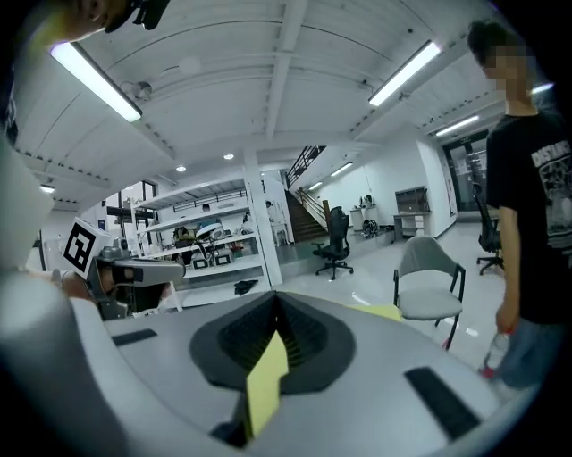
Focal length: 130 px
Query: Work out whether the surface at 320,120 or the surface at 389,300 is the more distant one. Use a full sentence.
Result: Checking the surface at 320,120 against the surface at 389,300, the farther from the camera turns out to be the surface at 320,120.
Query: Estimate the camera's range to the surface at 313,113. Use a full sentence.
Result: Along the camera's viewing axis, the surface at 313,113 is 189 cm out.
Query: distance camera the surface at 367,182
Use a full sentence.
Result: The surface at 367,182 has a depth from the camera of 372 cm.
Query: Distance of the surface at 313,113 relative to the surface at 320,120? Use a full sentence.
Result: The 3D distance between the surface at 320,120 and the surface at 313,113 comes to 26 cm.
Query: How far does the surface at 371,174 lie from the point of view of this shot? Use a full sentence.
Result: Looking through the camera, the surface at 371,174 is about 352 cm away.
Query: What's the length of the vector from the surface at 367,182 to the surface at 389,300? Use a full sentence.
Result: The real-world distance between the surface at 367,182 and the surface at 389,300 is approximately 379 cm.
